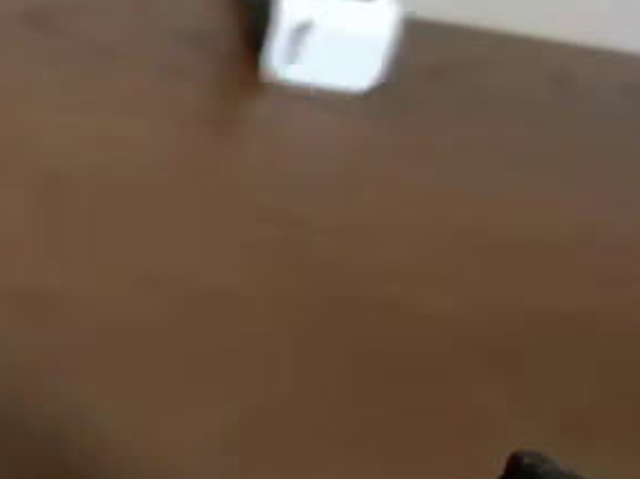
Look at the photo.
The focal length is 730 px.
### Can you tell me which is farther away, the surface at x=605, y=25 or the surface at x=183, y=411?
surface at x=605, y=25

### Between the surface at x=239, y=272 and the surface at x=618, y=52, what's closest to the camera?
surface at x=239, y=272

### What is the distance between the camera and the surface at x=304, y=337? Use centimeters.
33.6

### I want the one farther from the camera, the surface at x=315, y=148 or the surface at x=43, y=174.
surface at x=315, y=148

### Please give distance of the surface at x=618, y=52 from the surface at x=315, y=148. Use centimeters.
45.8

